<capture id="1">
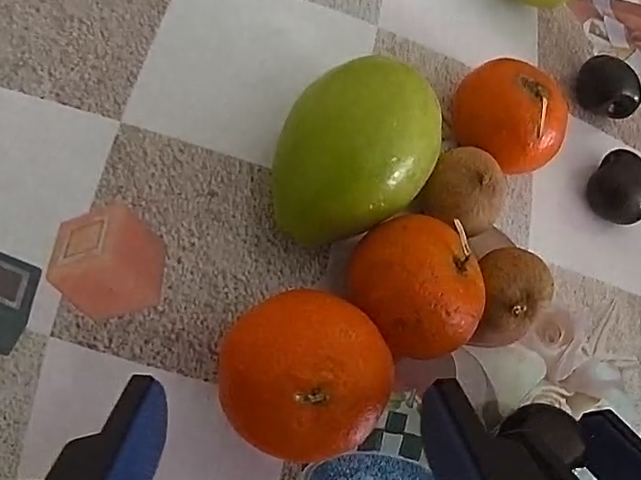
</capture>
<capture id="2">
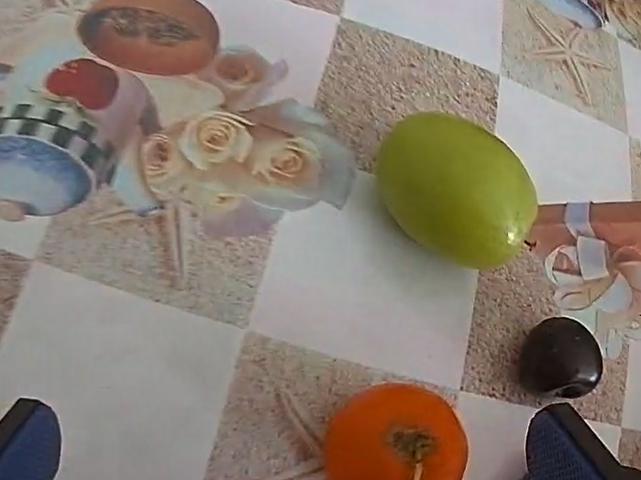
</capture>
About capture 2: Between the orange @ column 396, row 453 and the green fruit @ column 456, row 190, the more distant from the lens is the green fruit.
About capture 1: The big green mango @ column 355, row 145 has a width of 4.9 centimeters.
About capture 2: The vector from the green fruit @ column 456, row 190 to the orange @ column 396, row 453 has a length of 7.1 centimeters.
